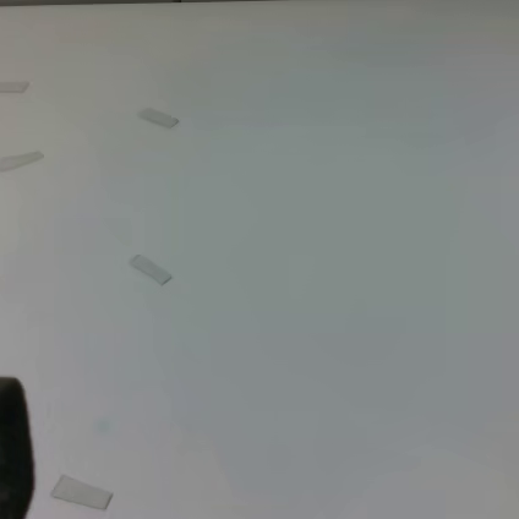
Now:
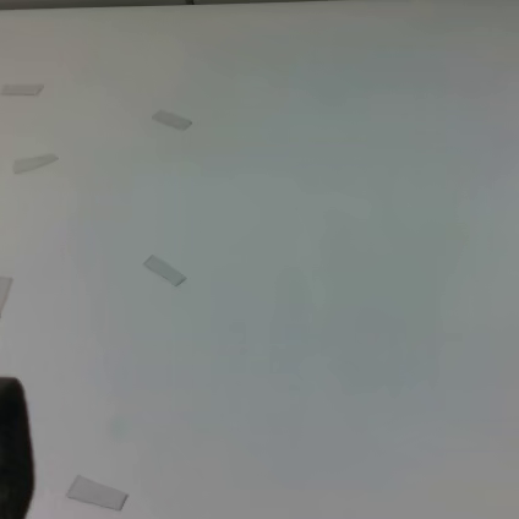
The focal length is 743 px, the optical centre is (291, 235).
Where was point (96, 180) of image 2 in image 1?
[82, 178]
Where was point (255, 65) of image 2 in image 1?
[242, 63]
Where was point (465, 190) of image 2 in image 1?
[451, 189]
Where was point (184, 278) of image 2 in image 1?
[170, 277]
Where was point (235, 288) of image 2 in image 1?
[222, 287]
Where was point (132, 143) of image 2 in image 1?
[119, 141]
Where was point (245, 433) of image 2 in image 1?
[231, 432]
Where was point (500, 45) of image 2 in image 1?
[486, 45]
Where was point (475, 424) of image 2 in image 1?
[460, 422]
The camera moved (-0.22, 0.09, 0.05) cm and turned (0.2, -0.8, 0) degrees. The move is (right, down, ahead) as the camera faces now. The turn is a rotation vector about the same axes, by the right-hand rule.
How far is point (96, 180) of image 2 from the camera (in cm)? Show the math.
Same point in image 1: (82, 178)
Lens distortion: small
Corrected for the turn = (82, 178) rotated by (-0.2, 0.8, 0) degrees = (93, 181)
Shift in x = 93 − 96 = -3 px, too small to triangulate
Depth by eye ≈ 53.7 cm
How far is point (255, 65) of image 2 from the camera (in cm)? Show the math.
Same point in image 1: (242, 63)
Lens distortion: small
Corrected for the turn = (242, 63) rotated by (-0.2, 0.8, 0) degrees = (252, 66)
Shift in x = 252 − 255 = -3 px, too small to triangulate
Depth by eye ≈ 63.4 cm
